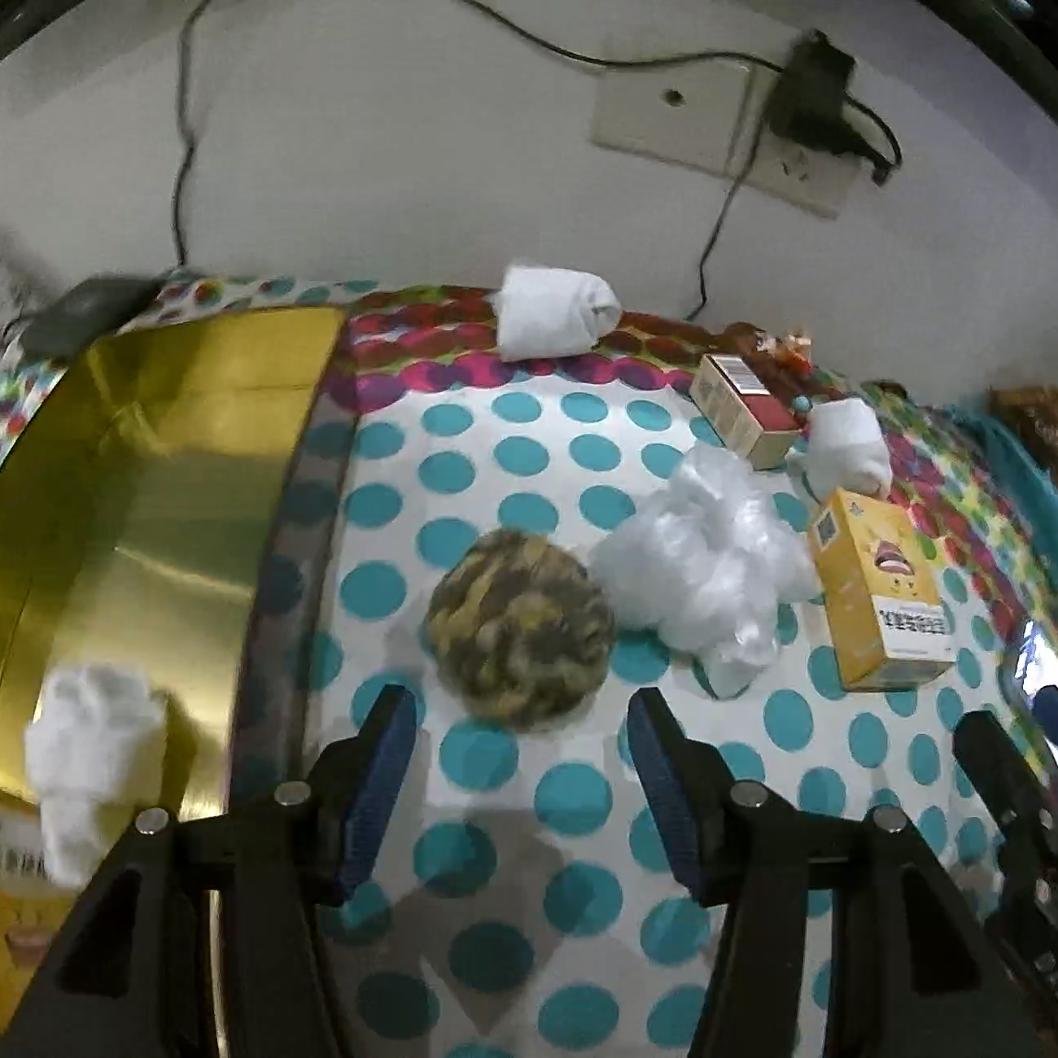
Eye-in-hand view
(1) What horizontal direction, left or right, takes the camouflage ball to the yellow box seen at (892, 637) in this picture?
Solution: right
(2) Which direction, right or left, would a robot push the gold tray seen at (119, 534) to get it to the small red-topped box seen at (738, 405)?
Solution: right
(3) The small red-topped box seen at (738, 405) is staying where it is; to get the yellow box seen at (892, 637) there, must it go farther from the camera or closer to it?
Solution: farther
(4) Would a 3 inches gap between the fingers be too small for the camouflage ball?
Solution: no
